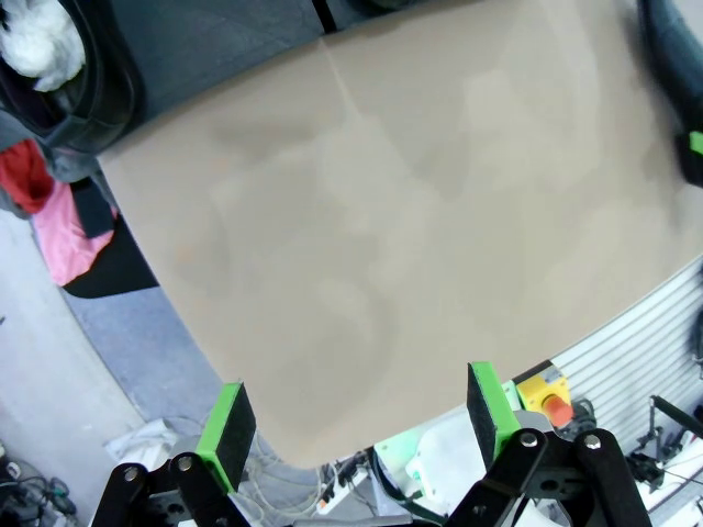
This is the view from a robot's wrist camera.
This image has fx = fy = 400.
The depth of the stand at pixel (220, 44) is 236 mm.
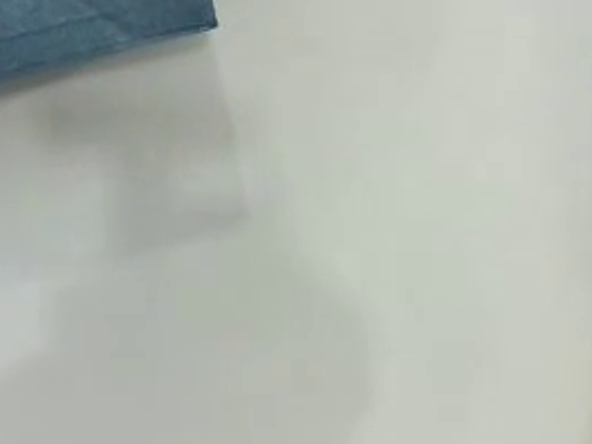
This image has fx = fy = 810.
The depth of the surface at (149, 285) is 300 mm.
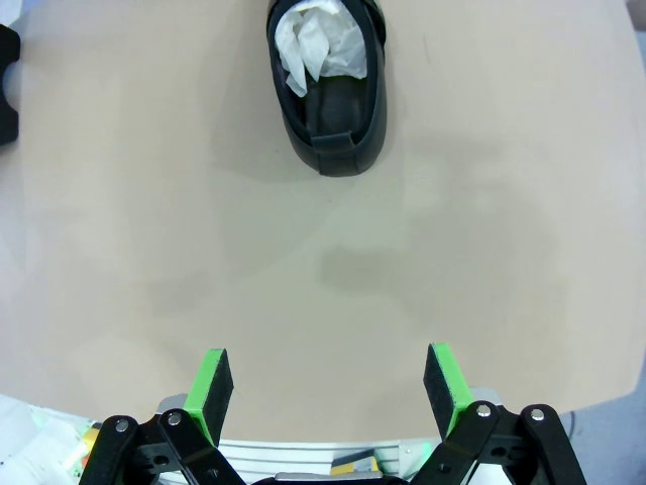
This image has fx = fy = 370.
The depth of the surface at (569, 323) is 304 mm.
